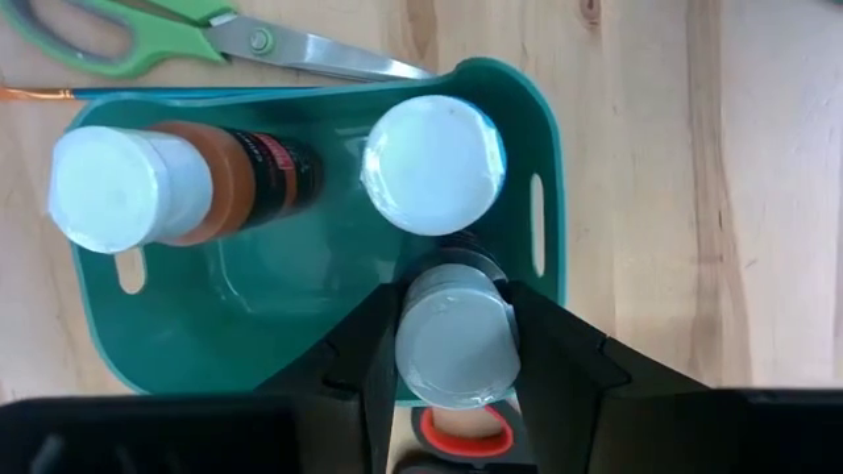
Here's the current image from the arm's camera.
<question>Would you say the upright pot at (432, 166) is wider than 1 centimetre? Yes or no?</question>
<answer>yes</answer>
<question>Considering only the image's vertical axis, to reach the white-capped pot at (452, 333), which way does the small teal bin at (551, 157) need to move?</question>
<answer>down</answer>
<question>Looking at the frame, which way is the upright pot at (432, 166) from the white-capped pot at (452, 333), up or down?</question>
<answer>up</answer>
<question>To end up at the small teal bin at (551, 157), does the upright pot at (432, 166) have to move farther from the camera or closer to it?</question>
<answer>farther</answer>
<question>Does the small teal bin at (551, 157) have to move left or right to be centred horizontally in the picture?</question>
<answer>left</answer>
